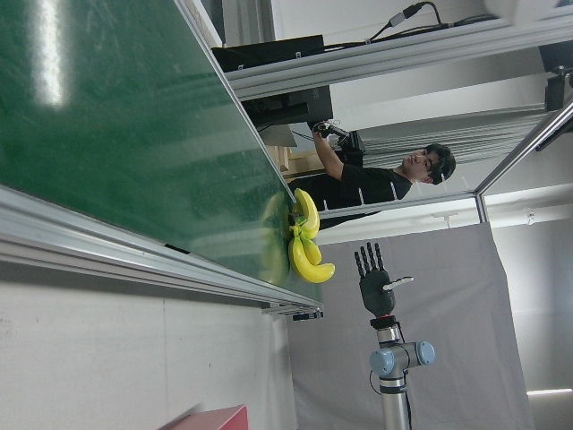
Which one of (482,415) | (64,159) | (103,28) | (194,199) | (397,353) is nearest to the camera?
(64,159)

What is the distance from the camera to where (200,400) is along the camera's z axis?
0.831 metres

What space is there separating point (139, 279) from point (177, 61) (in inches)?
8.27

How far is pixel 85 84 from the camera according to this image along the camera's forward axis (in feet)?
0.787

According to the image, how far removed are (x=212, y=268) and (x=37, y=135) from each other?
9.30 inches

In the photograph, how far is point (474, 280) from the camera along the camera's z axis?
1.734 m

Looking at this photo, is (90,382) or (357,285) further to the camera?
(357,285)

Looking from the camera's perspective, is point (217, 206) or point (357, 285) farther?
point (357, 285)

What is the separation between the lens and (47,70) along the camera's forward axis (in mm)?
210

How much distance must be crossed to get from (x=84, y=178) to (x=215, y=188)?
23.3cm

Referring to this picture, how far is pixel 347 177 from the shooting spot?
81.46 inches

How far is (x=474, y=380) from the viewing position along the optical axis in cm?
163.5

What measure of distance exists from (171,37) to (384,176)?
177.4 centimetres

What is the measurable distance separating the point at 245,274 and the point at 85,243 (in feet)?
1.068

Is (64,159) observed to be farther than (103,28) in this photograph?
No

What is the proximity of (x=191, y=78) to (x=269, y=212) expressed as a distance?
0.377 metres

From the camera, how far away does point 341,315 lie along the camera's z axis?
71.17 inches

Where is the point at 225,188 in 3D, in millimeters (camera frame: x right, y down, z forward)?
(-76, -32, 496)

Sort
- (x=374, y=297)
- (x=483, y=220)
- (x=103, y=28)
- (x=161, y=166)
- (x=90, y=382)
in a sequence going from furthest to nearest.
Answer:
1. (x=483, y=220)
2. (x=374, y=297)
3. (x=90, y=382)
4. (x=161, y=166)
5. (x=103, y=28)

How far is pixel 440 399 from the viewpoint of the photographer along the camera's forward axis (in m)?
1.641

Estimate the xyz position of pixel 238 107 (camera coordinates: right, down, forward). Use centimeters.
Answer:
(-7.5, -16.3, 62.6)

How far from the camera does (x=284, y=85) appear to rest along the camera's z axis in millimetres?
786

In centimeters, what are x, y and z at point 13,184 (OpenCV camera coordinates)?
(-12.0, -1.3, 18.0)
